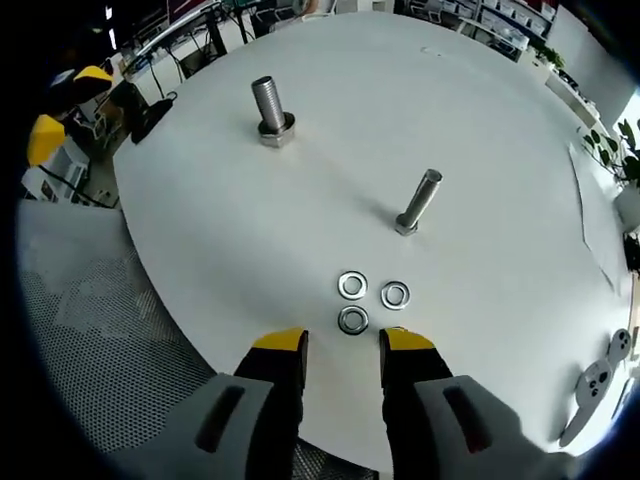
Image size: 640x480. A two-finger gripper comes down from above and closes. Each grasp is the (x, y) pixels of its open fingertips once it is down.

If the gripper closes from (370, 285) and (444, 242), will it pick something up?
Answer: No

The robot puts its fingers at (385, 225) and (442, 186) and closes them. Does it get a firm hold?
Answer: Yes

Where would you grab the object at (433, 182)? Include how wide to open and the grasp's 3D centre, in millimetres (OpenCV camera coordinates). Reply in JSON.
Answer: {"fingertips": [[385, 224], [443, 187]], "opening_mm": 51, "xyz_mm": [49, -20, 120]}

